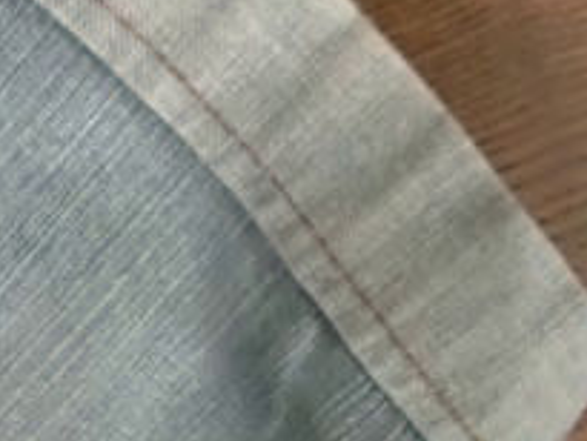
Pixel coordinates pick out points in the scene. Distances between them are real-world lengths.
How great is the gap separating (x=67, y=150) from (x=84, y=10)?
0.080 ft

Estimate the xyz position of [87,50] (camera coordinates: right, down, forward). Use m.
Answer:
(-0.035, -0.029, 0.160)

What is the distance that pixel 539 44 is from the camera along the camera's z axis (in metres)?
0.170

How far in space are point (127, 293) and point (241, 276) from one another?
0.021 meters

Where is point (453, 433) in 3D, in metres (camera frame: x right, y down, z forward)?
(0.031, 0.041, 0.180)

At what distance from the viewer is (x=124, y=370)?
170 mm

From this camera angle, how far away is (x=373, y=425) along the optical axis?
0.583 ft

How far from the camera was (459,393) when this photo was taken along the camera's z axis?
17.9 centimetres

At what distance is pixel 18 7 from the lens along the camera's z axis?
0.158m

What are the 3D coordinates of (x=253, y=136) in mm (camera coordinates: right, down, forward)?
(-7, -15, 166)

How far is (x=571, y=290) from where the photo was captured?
0.178 m

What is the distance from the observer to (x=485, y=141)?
0.563 ft

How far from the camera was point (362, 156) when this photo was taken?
6.65 inches

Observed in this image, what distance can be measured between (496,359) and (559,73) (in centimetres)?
5.6

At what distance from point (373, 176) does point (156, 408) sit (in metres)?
0.058

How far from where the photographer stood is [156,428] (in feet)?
0.566

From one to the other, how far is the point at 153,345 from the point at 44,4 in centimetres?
6.3

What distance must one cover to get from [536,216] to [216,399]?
0.069m
